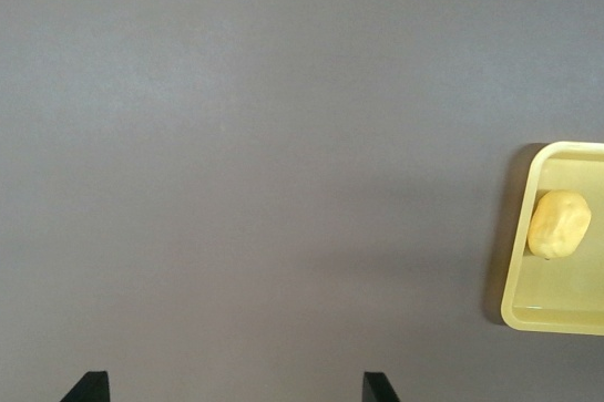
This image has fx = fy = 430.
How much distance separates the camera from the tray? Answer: 60.4 centimeters.
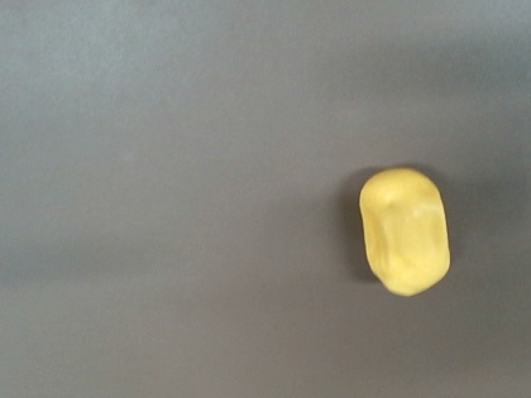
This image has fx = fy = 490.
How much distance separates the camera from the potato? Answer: 30.8 centimeters.
